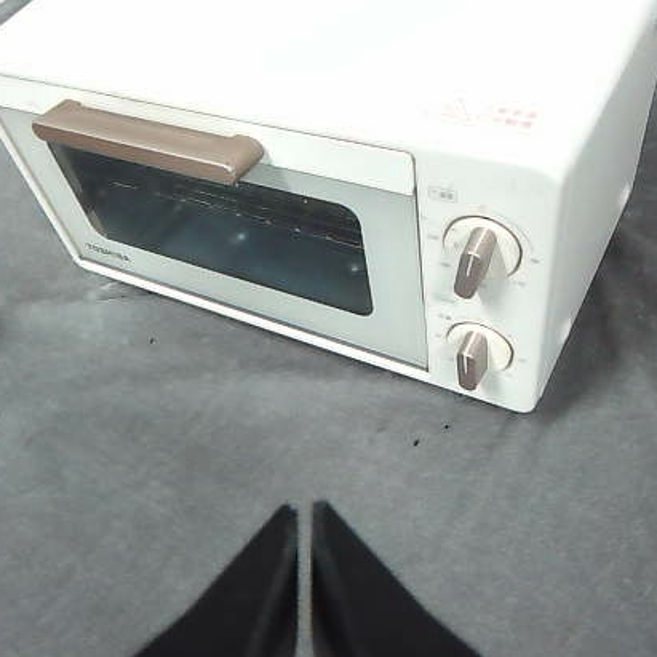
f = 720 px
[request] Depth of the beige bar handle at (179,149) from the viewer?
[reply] about 36 cm
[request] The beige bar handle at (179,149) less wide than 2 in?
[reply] yes
